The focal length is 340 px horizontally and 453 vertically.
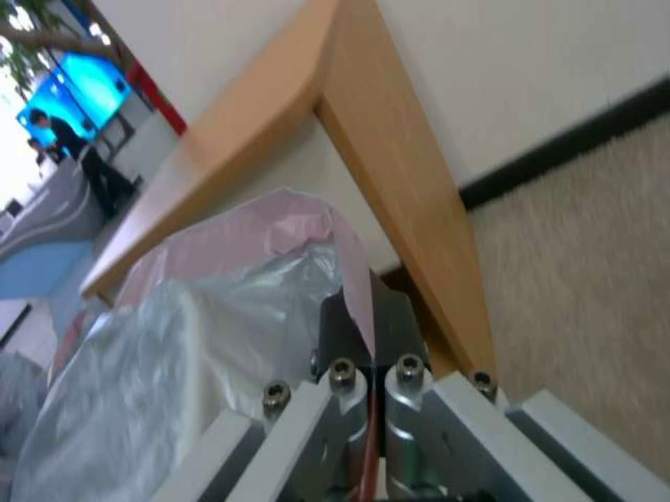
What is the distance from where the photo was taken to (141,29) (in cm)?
61.1

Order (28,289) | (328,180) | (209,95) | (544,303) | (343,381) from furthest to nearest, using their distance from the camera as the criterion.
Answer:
(28,289) > (209,95) > (544,303) > (328,180) > (343,381)

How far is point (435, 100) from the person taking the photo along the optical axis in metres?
0.62

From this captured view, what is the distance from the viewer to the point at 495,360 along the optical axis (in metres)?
0.54

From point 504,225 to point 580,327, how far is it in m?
0.21

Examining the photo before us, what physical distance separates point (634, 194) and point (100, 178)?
5242 millimetres

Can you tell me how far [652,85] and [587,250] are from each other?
0.25 metres

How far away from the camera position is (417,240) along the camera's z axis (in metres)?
0.36

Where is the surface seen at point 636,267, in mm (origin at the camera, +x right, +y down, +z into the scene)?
(434, 17, 488)

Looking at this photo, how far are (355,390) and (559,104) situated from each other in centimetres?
68.3

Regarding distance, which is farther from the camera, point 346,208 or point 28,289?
point 28,289

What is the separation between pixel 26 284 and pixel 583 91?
5366 millimetres

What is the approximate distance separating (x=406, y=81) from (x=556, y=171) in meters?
0.34

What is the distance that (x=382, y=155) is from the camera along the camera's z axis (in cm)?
34.3

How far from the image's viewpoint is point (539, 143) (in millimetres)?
646

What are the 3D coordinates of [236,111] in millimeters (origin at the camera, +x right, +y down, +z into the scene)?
(-117, -125, 403)

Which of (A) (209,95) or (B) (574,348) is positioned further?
(A) (209,95)

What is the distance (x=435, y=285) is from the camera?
0.38 meters

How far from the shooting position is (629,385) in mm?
426

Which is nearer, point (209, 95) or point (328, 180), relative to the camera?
point (328, 180)

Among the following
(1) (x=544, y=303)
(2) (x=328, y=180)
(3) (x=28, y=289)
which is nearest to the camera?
(2) (x=328, y=180)

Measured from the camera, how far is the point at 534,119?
0.62 metres

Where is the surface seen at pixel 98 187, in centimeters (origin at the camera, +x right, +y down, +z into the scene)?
(-305.8, -62.2, 434.2)
